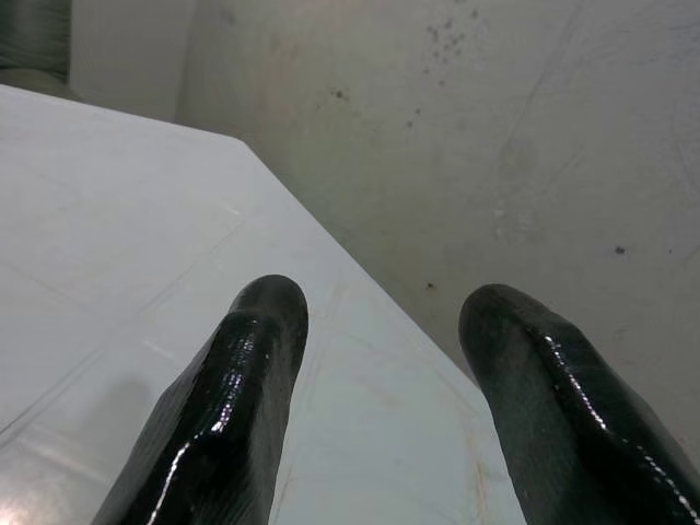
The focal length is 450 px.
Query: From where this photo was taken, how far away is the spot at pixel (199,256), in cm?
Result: 37.0 cm
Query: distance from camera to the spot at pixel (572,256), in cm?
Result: 52.5 cm
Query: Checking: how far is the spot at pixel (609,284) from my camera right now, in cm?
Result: 49.2 cm
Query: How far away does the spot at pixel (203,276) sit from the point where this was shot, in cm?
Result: 34.5 cm
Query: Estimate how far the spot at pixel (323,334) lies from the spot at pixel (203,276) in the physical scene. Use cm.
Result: 10.4 cm
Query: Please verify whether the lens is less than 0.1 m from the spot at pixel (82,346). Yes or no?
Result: no
